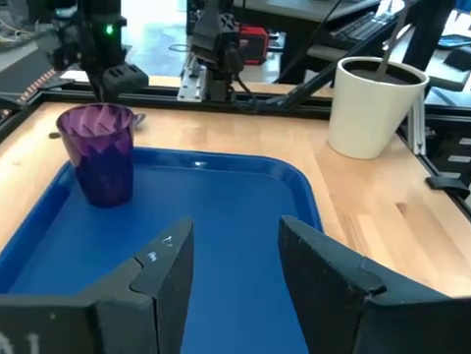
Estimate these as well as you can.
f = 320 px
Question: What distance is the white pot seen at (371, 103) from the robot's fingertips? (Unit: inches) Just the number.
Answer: 17.7

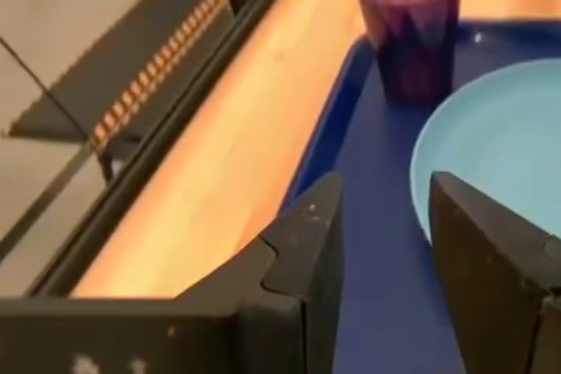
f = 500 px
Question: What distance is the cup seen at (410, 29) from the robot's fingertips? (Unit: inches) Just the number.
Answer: 11.9

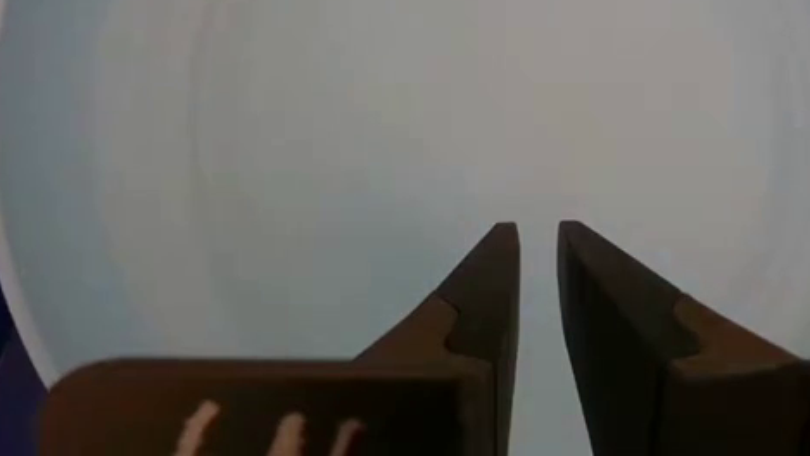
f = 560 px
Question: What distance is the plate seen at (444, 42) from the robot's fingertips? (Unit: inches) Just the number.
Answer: 3.1

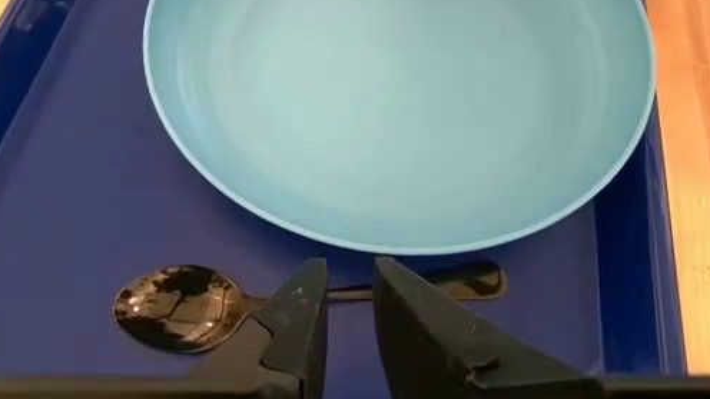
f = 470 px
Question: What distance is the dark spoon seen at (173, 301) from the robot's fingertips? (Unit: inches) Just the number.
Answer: 4.4

